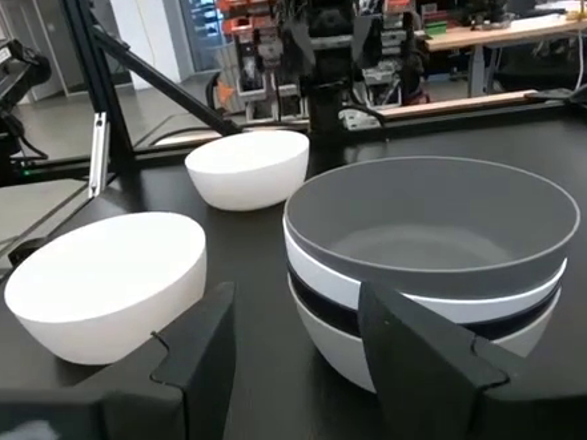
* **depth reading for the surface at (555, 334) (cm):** 28.9
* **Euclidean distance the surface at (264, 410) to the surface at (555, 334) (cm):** 19.3
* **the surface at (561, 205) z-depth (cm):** 24.1
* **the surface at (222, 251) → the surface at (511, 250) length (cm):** 26.0
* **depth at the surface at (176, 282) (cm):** 29.5
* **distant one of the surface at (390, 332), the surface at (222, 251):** surface at (222, 251)
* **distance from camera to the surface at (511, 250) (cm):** 27.9
